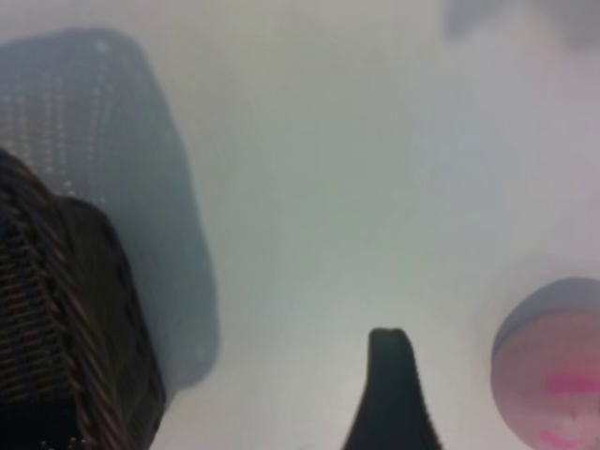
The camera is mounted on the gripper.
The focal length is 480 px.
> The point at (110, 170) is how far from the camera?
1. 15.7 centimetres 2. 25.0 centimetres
2.
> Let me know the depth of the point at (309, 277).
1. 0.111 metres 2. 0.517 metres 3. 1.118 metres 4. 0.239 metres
4.
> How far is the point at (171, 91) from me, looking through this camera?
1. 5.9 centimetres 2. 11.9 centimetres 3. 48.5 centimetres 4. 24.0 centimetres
4.
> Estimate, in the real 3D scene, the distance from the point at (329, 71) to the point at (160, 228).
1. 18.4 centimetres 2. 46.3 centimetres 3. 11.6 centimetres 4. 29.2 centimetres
3.
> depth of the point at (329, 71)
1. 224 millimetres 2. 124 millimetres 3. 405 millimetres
1.
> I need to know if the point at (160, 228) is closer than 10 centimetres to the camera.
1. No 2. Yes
1.
